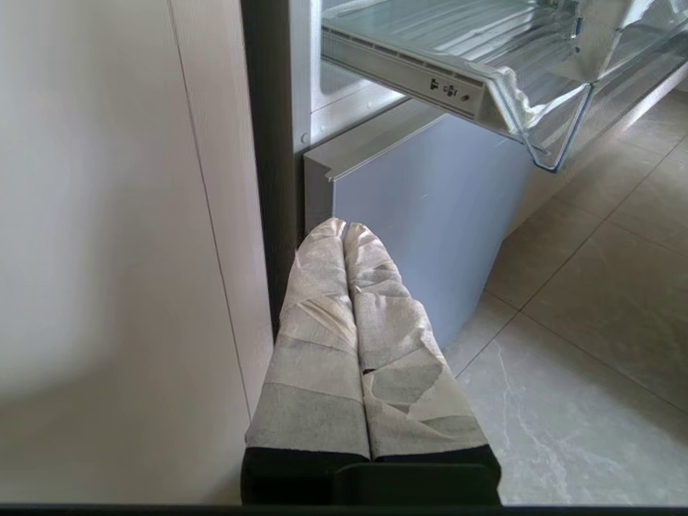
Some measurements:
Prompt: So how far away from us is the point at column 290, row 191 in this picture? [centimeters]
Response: I'd say 55.4 cm.

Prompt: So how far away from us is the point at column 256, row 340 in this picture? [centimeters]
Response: I'd say 70.6 cm.

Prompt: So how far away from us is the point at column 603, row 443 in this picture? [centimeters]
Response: I'd say 113.7 cm.

